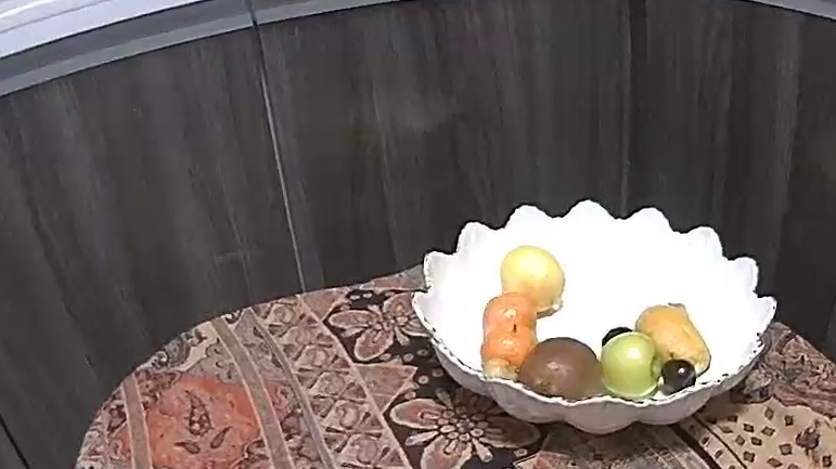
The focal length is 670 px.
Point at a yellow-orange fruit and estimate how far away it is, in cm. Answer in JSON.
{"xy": [677, 333], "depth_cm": 48.8}
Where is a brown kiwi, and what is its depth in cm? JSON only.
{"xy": [560, 368], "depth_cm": 45.0}
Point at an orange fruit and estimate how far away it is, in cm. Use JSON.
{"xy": [509, 314], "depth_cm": 54.1}
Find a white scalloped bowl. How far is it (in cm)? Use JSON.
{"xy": [720, 278], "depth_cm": 53.2}
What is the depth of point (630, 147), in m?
0.823
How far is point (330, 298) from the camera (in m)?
0.657
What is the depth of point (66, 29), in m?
0.514
